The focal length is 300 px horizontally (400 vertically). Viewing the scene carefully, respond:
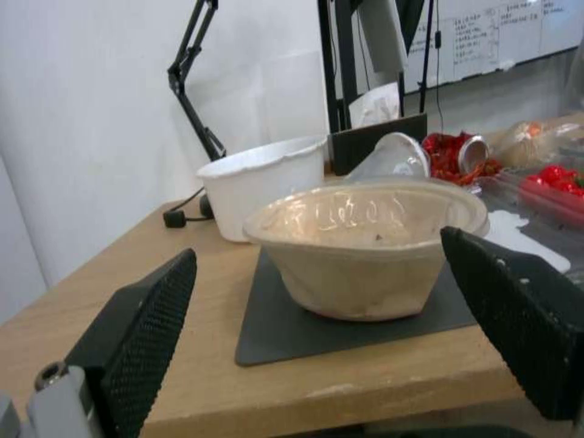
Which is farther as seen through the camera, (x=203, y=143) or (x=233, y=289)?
(x=203, y=143)

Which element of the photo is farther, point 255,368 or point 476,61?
point 476,61

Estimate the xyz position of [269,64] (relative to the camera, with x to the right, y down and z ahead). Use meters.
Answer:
(-0.058, -0.290, 0.711)

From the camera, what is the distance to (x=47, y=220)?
2.825ft

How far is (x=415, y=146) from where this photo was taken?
1.276 ft

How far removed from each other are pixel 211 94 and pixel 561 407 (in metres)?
0.817

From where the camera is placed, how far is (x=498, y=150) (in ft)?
1.643

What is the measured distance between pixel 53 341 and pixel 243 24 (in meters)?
0.647

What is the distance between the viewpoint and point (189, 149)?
816 millimetres

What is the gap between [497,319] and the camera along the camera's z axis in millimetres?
87

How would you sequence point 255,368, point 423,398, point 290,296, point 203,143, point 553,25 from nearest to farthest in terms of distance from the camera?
point 423,398, point 255,368, point 290,296, point 203,143, point 553,25

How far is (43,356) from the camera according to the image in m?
0.298

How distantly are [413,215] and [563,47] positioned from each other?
10.289 feet

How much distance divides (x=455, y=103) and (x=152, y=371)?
319.4 cm

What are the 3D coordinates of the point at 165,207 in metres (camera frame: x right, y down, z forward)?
(-0.350, -0.037, 0.807)

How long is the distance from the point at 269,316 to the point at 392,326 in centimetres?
11.0

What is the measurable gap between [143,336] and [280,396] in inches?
5.44

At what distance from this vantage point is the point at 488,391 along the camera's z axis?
0.611 ft

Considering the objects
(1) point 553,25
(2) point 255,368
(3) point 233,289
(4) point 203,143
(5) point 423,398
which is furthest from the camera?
(1) point 553,25

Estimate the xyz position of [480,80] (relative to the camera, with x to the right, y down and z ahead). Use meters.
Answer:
(1.703, -0.993, 2.688)

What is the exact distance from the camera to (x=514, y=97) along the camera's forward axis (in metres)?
2.715

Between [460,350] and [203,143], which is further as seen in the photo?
[203,143]

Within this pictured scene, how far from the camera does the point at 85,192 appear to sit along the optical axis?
84.3 cm
